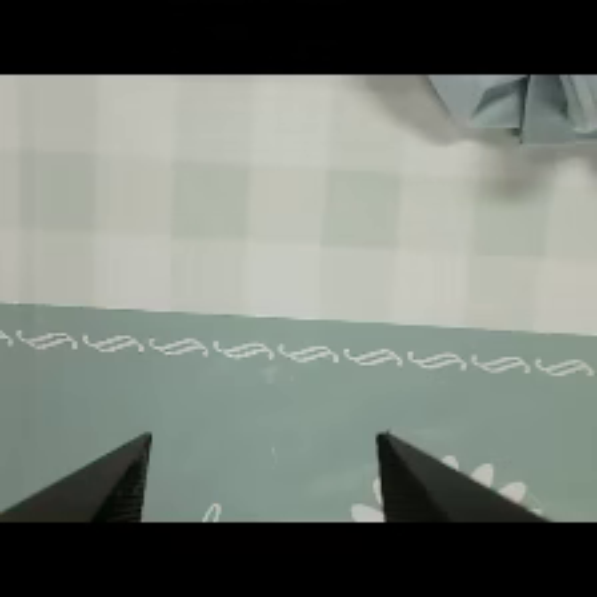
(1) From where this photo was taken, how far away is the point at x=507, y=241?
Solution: 327 mm.
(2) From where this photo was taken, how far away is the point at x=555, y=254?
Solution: 329 mm.
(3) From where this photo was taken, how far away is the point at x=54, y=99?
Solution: 311 mm.
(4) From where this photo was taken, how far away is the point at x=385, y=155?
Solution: 320 mm.
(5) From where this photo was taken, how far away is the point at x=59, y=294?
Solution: 323 mm.
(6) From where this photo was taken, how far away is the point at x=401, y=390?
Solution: 334 mm.
